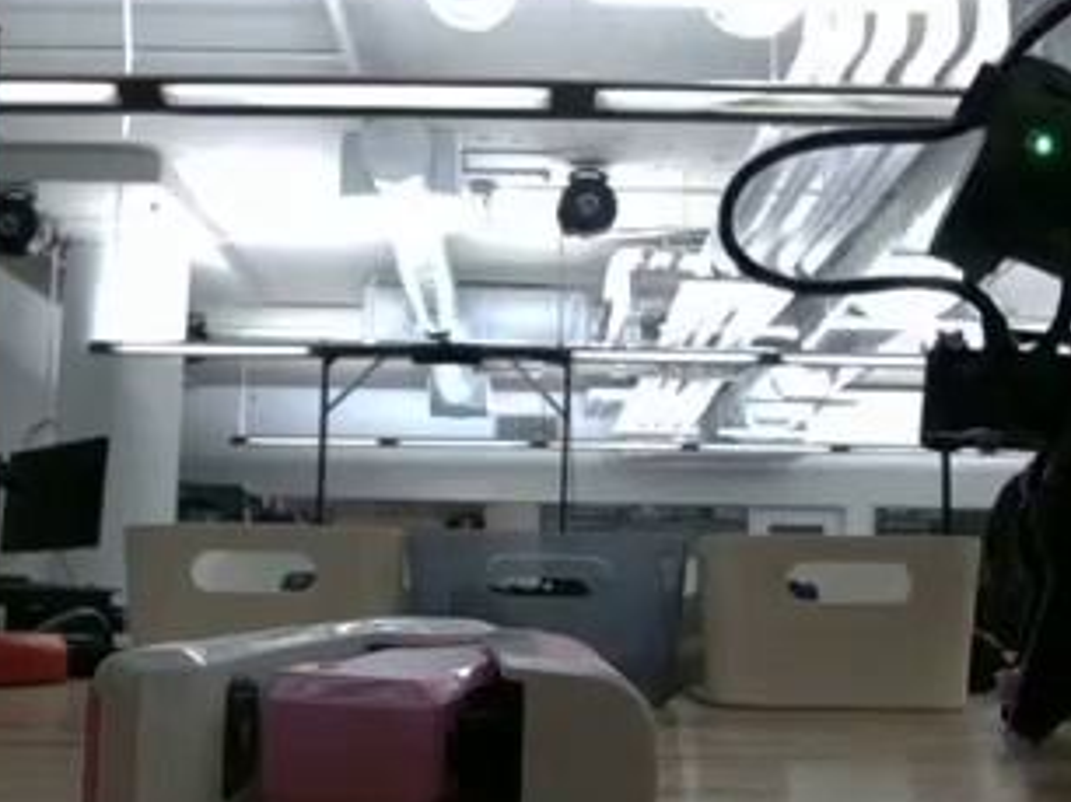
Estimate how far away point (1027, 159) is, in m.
0.39
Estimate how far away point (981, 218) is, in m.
0.41
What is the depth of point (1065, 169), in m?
0.39
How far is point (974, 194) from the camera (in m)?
0.40
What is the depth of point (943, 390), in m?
0.40
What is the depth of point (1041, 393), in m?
0.40
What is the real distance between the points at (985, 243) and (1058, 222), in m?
0.03
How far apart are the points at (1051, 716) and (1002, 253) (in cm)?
16.7
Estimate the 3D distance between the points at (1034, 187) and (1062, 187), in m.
0.009
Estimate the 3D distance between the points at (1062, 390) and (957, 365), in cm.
3.9
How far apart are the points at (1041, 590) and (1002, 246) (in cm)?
13.4
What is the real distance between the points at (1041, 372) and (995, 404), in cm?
1.9
